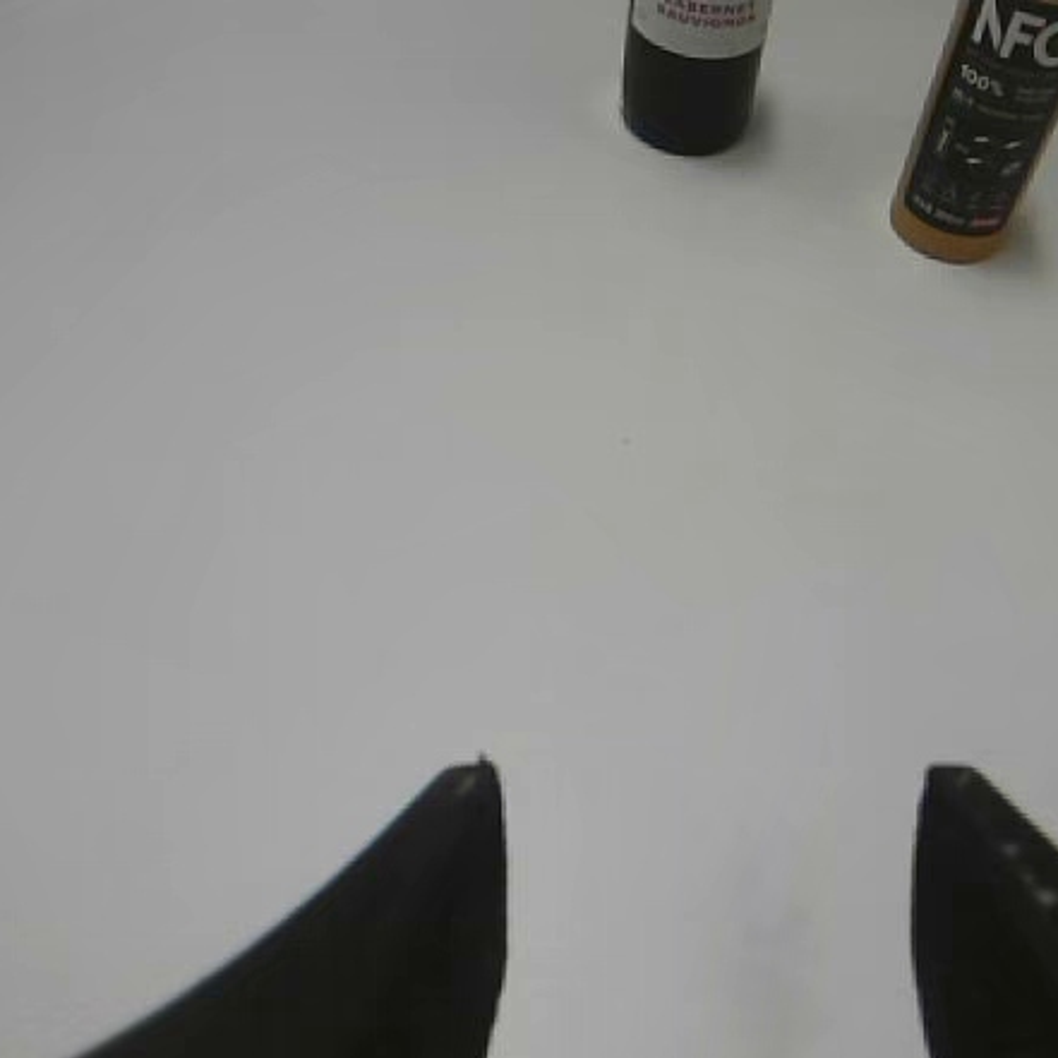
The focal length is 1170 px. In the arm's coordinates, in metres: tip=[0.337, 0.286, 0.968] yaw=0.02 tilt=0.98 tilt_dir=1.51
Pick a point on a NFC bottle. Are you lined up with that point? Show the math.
NFC bottle: at (996, 121)
Going straight down, the gripper lands: below the image
Gap right in the image: about 0.131 m
Gap up in the image: about 0.355 m
Image right, in the arm's axes = (cos(yaw), sin(yaw)) = (cos(0.02), sin(0.02)) = (1.000, 0.020)
Image up, in the arm's axes = (-sin(yaw), cos(yaw)) = (-0.020, 1.000)
Move = gap right * image right + gap up * image up = 0.131 * (1.000, 0.020) + 0.355 * (-0.020, 1.000) = (0.124, 0.358) m
Goal = tip + move = (0.337, 0.286) + (0.124, 0.358) = (0.461, 0.644) m
Length of the move = sqrt(0.124^2 + 0.358^2) = 0.379 m
Lined up (within 0.02 m)? 0.379 >= 0.02, so no
